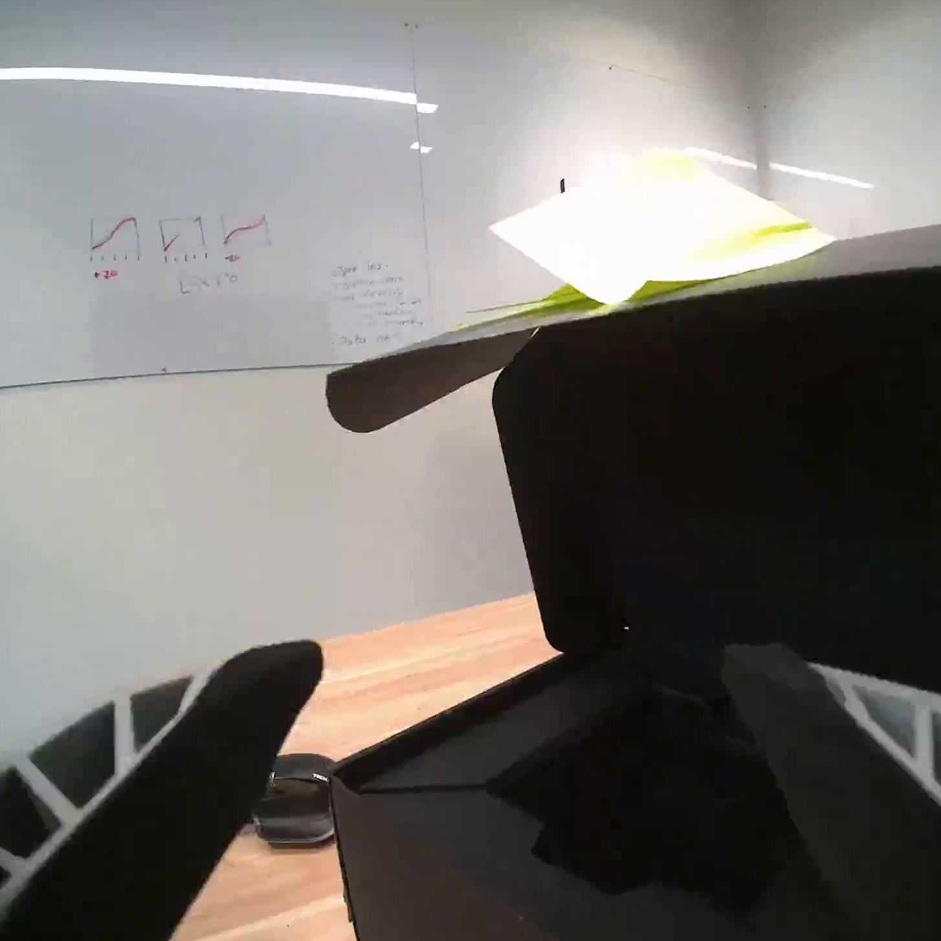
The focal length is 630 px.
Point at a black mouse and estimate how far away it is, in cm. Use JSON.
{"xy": [294, 795], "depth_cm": 43.6}
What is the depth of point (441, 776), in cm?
25.9
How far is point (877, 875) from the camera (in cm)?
6.7
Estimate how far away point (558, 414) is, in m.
0.339
